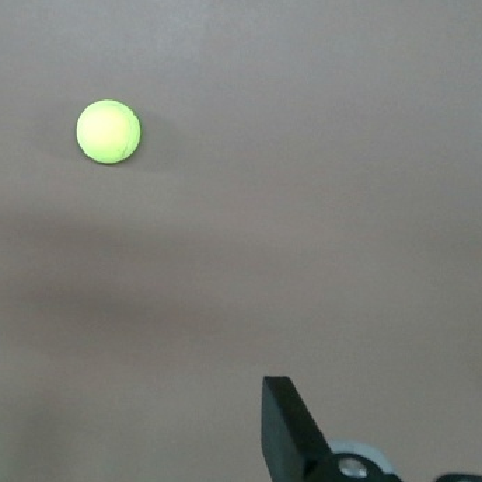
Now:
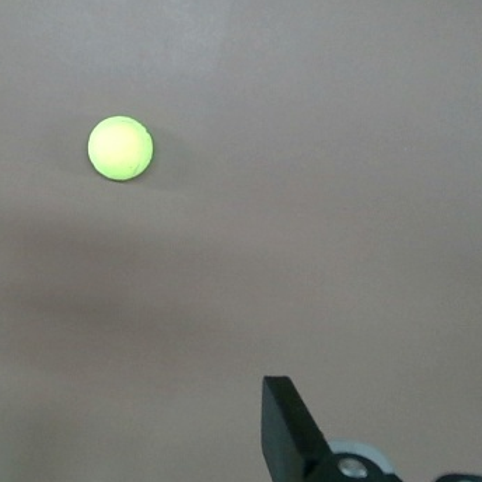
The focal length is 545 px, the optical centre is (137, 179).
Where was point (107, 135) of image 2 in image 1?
[94, 119]
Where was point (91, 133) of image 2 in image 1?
[79, 118]
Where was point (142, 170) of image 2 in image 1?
[130, 152]
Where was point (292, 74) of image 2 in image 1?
[277, 54]
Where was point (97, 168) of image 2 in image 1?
[86, 152]
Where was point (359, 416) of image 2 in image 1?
[355, 392]
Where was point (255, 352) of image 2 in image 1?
[249, 331]
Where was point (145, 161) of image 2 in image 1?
[132, 144]
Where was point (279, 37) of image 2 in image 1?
[263, 16]
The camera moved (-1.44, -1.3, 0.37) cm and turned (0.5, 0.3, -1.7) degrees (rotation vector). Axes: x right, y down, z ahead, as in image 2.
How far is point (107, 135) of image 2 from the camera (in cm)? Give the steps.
Same point in image 1: (94, 119)
Lens distortion: small
Without the rotation = (94, 119) rotated by (-0.5, -0.3, 1.7) degrees = (93, 122)
Disparity in x = 93 - 107 = -14 px
Pixels from centre = 93 - 137 = -44 px
Depth = (focal length * move right - pixels from centre * move ahead) / disparity = (545 * (-1.44) - (-44) * 0.37) / (-14) = (-784.8 - (-16.28)) / (-14) = -768.52 / (-14) = 54.9 cm
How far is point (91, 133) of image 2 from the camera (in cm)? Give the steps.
Same point in image 1: (79, 118)
Lens distortion: small
Without the rotation = (79, 118) rotated by (-0.5, -0.3, 1.7) degrees = (78, 121)
Disparity in x = 78 - 91 = -13 px
Pixels from centre = 78 - 137 = -59 px
Depth = (focal length * move right - pixels from centre * move ahead) / disparity = (545 * (-1.44) - (-59) * 0.37) / (-13) = (-784.8 - (-21.83)) / (-13) = -762.97 / (-13) = 58.7 cm
